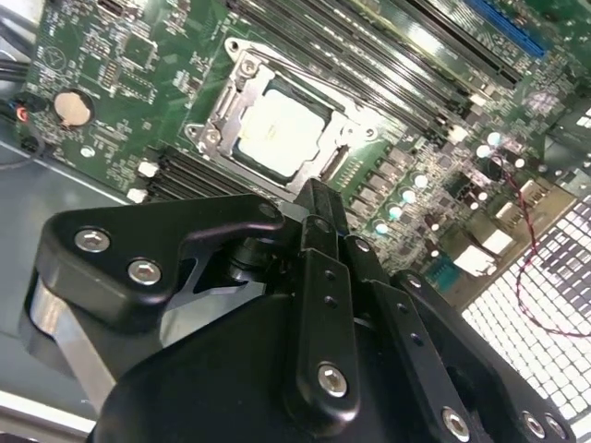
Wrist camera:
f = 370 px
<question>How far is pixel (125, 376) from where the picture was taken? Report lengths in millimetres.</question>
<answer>Somewhere near 57 millimetres.</answer>
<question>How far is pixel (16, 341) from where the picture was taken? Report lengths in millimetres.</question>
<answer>140 millimetres.</answer>
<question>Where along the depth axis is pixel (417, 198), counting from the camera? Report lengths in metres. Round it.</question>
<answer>Roughly 0.25 metres.</answer>
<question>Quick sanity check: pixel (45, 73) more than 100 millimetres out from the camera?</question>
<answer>Yes</answer>
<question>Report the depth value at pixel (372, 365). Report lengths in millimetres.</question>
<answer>I'd say 79 millimetres.</answer>
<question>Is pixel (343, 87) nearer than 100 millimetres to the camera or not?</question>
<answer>No</answer>
